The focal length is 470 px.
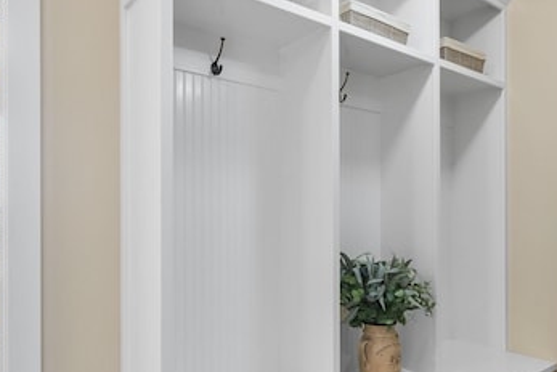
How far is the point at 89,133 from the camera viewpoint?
5.05 ft

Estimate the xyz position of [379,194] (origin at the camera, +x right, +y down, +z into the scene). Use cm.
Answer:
(49, 5, 220)

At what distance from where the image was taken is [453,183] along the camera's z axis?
263 cm

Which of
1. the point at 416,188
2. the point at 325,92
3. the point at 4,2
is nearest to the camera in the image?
the point at 4,2

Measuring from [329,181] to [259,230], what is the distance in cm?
39

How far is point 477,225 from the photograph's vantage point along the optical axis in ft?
8.18

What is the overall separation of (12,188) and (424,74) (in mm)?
1613

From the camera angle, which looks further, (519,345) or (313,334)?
(519,345)

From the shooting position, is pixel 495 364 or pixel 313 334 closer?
pixel 313 334

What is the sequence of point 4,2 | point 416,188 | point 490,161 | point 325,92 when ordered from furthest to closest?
point 490,161 > point 416,188 > point 325,92 > point 4,2

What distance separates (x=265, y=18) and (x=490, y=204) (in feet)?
5.18

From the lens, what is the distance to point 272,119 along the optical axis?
1923 mm

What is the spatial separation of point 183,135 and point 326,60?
57 centimetres

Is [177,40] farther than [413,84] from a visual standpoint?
No

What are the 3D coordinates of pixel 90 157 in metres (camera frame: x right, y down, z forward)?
(-0.58, -0.08, 1.54)

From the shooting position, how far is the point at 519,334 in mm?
2307

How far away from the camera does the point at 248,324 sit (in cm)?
180

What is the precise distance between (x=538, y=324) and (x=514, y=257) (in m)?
0.36

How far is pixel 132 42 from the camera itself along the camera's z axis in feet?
5.05

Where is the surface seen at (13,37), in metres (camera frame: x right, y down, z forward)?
(-0.75, -0.41, 1.43)

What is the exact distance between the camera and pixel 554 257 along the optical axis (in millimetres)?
2192

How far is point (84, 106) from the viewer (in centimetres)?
154

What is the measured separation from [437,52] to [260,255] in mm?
1160
